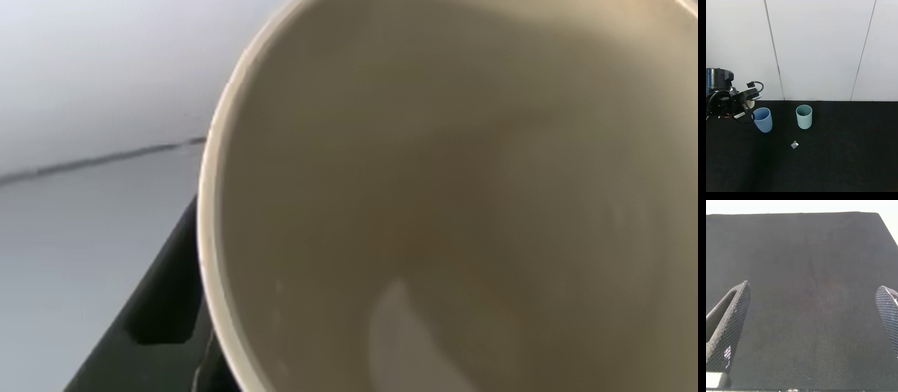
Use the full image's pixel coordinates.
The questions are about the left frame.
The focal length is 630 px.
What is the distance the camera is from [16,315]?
35.2cm

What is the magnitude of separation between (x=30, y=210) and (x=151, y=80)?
105 millimetres

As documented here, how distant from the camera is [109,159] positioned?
1.392 feet

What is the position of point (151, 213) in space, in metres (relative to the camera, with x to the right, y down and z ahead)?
(-0.123, 0.011, 0.411)

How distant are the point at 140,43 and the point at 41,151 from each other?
9.9 centimetres

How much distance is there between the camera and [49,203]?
393 mm

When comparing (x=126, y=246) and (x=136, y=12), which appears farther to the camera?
(x=126, y=246)

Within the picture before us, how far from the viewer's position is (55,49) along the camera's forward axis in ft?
1.07

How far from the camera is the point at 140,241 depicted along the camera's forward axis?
396 mm

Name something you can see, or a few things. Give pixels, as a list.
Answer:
- cream-white cup [511,222]

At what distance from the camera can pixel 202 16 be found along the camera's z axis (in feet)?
1.15

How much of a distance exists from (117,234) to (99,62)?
106mm

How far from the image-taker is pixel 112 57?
347 millimetres

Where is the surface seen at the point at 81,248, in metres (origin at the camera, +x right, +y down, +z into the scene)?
(-0.154, 0.030, 0.384)

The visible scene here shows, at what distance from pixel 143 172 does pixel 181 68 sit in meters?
0.08

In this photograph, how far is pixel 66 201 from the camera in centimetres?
39.8
